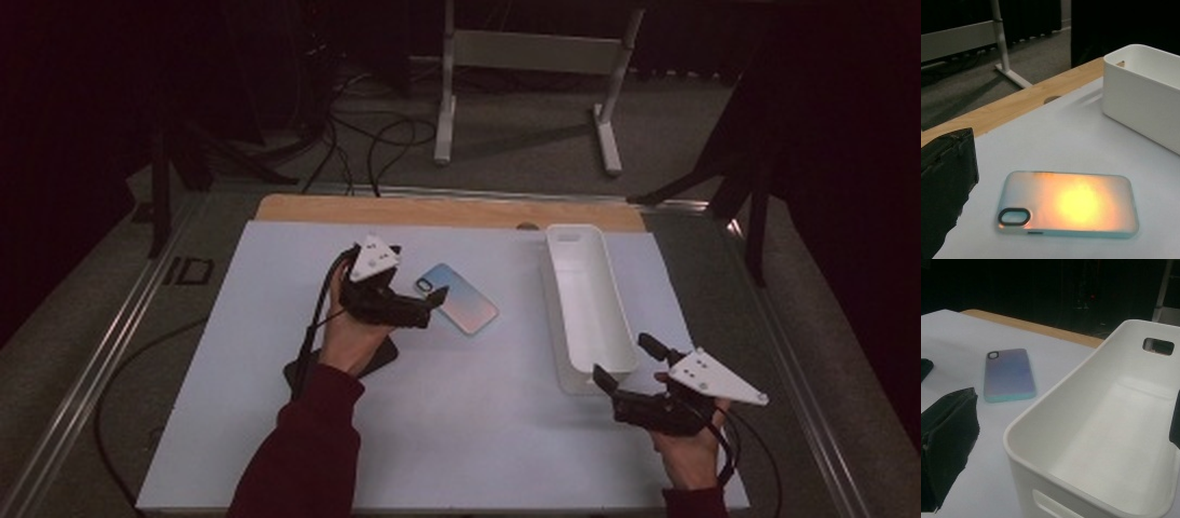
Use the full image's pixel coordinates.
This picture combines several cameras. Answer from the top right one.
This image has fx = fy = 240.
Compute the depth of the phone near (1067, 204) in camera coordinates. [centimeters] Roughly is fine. The phone near (1067, 204) sits about 25 cm away.
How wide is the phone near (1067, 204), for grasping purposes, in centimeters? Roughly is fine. Looks like 7 cm.
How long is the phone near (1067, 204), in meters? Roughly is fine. Approximately 0.15 m.
